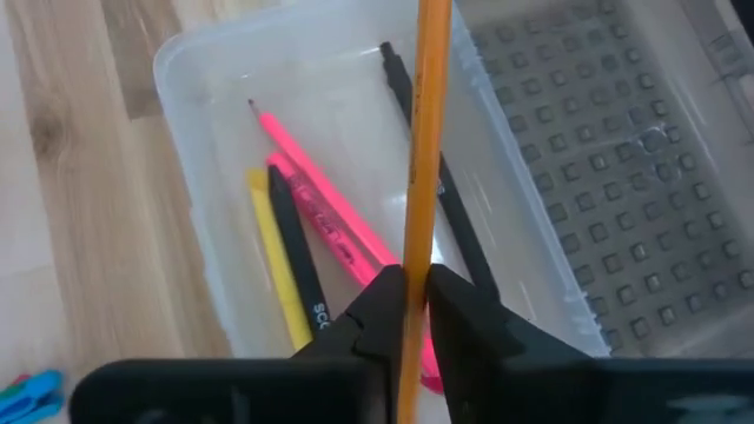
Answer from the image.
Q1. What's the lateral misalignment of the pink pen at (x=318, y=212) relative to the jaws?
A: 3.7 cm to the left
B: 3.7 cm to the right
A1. A

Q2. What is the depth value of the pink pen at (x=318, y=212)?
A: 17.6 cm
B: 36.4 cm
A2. A

